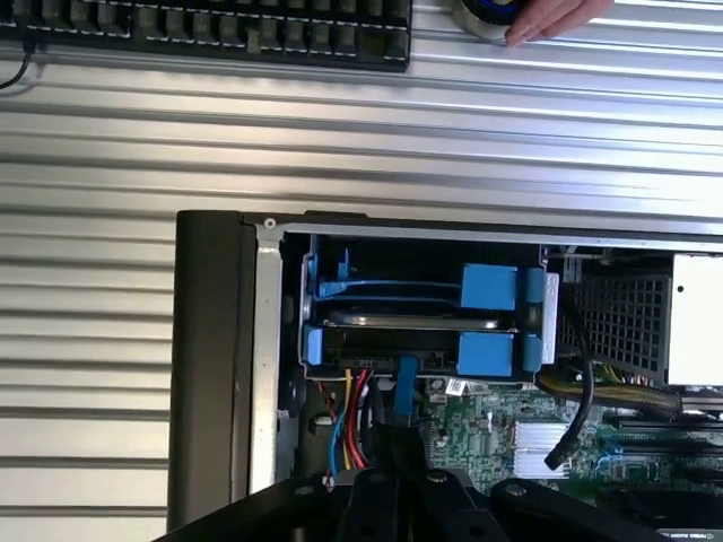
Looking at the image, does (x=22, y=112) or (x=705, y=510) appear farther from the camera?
(x=22, y=112)

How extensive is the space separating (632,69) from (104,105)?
0.446 meters

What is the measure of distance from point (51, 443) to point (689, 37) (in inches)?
25.20

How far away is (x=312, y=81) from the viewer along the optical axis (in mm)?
365

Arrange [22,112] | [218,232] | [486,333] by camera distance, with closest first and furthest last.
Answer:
[218,232] → [486,333] → [22,112]

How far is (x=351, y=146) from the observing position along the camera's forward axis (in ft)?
1.212

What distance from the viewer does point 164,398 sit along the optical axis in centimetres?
36.4

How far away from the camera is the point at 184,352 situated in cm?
19.4

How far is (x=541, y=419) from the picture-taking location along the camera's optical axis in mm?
355

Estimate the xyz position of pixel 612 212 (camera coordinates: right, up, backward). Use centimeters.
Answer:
(22.0, 5.5, -38.5)

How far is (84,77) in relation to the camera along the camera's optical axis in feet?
1.164

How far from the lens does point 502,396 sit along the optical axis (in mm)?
356

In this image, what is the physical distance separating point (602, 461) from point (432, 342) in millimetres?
246

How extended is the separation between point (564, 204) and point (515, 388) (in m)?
0.163

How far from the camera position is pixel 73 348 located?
359mm

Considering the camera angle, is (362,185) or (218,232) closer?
(218,232)

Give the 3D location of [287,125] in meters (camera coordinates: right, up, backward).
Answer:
(-0.060, 0.124, -0.365)

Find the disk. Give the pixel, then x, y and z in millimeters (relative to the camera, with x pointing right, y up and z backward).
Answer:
(395, 363), at (16, -40, -207)
